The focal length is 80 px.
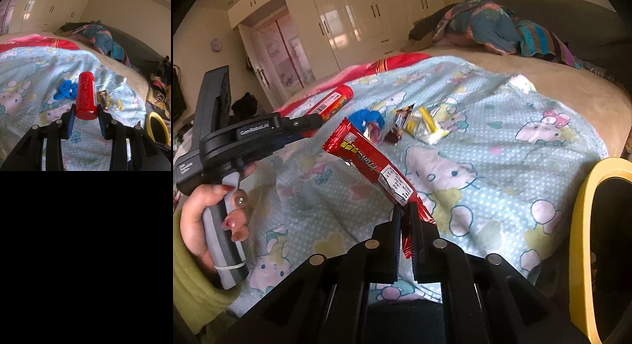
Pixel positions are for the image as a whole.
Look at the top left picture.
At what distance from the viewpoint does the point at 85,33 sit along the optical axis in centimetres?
111.4

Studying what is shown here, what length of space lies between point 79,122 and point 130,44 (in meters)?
1.778

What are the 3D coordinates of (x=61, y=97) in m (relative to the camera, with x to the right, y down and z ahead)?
(-0.066, 0.033, 0.213)

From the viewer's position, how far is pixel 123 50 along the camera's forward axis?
1051 mm

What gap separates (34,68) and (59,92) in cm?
14.3

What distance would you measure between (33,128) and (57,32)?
5.225 feet

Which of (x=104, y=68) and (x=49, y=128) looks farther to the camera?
(x=104, y=68)

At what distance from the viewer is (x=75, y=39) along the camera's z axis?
1278mm

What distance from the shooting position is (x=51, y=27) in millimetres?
1915

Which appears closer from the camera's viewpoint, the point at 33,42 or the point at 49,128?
the point at 49,128

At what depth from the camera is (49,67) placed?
0.909ft

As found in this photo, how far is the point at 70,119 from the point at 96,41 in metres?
0.999

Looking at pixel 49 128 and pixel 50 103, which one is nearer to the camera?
pixel 49 128

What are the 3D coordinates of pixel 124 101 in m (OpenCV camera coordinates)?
(0.171, 0.068, 0.316)

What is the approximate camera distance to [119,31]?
146.5 centimetres

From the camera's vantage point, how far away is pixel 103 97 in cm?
22.8

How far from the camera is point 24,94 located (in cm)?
15.9
